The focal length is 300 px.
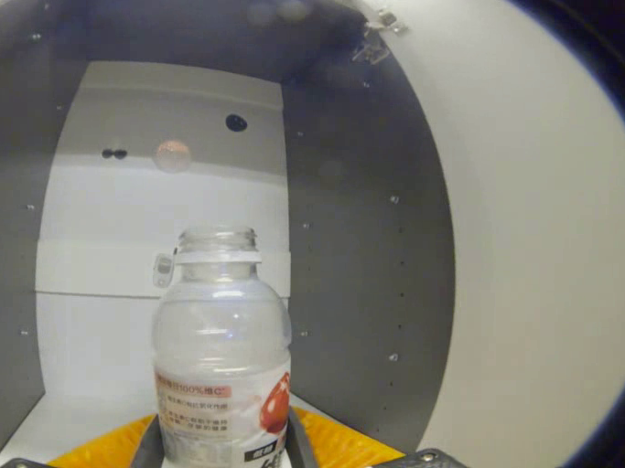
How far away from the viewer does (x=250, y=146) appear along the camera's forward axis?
0.456m

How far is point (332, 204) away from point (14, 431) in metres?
0.474

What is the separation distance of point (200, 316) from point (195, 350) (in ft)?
0.045

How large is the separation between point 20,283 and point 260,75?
561 mm

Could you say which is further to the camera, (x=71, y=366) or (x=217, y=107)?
(x=217, y=107)

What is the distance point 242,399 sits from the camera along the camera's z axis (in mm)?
82

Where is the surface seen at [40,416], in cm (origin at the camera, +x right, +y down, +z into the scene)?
(-28.3, 24.0, 15.5)

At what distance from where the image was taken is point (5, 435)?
0.081 m

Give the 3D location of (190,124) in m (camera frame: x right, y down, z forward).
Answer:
(-0.178, -0.203, 0.405)

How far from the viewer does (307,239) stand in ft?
1.341

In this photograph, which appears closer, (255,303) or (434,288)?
(255,303)

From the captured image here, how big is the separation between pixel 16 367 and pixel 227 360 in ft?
0.933

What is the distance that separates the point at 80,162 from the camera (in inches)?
11.57

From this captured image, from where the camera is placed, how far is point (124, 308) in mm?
296

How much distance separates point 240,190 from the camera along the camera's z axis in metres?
0.427

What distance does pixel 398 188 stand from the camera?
0.276 m

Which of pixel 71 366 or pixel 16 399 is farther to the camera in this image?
pixel 71 366

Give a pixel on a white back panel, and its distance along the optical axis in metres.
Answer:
(102, 232), 0.298 metres
